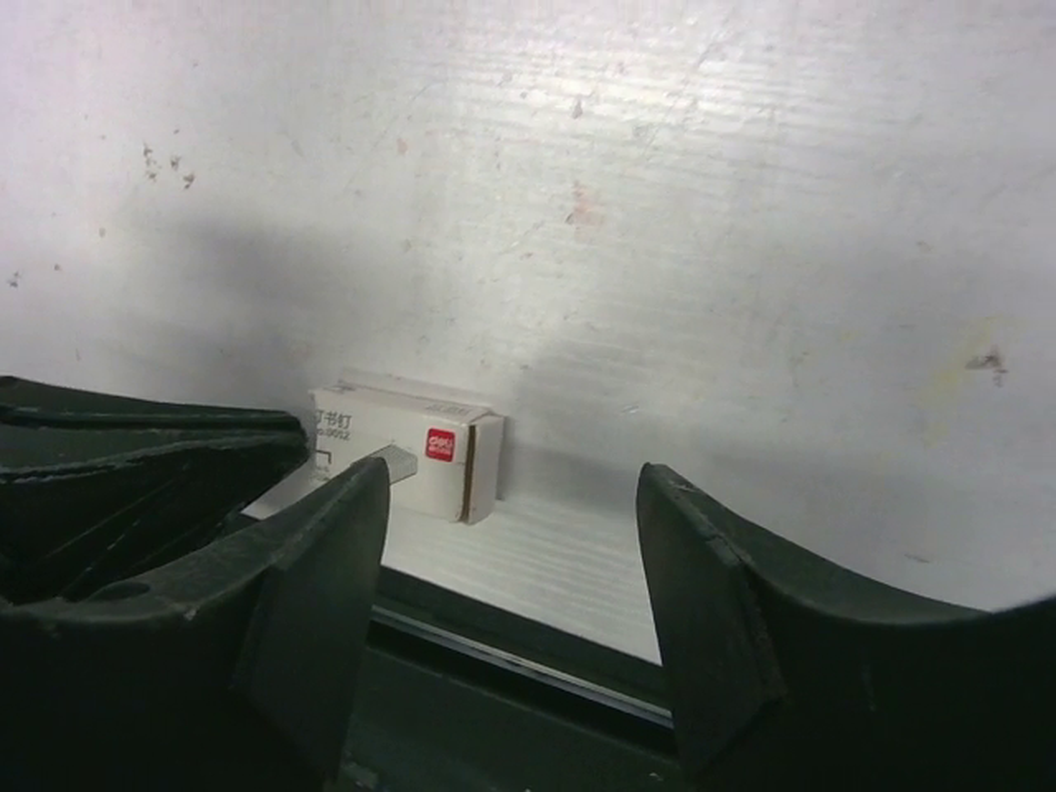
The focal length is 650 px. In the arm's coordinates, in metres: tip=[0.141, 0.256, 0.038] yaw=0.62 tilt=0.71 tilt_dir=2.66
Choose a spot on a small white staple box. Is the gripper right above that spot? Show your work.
Small white staple box: at (452, 438)
Where the gripper would land: (562, 430)
Gap right in the image ≈ -0.025 m
Gap up in the image ≈ -0.001 m
Image right, in the arm's axes = (cos(yaw), sin(yaw)) = (cos(0.62), sin(0.62)) = (0.814, 0.581)
Image up, in the arm's axes = (-sin(yaw), cos(yaw)) = (-0.581, 0.814)
Move = gap right × image right + gap up × image up = -0.025 × (0.814, 0.581) + (-0.001) × (-0.581, 0.814) = (-0.020, -0.015) m
New position = tip + move = (0.141, 0.256) + (-0.020, -0.015) = (0.121, 0.241) m
Length of the move = √((-0.020)² + (-0.015)²) = 0.025 m
Lined up (within 0.02 m)? 0.025 ≥ 0.02, so no
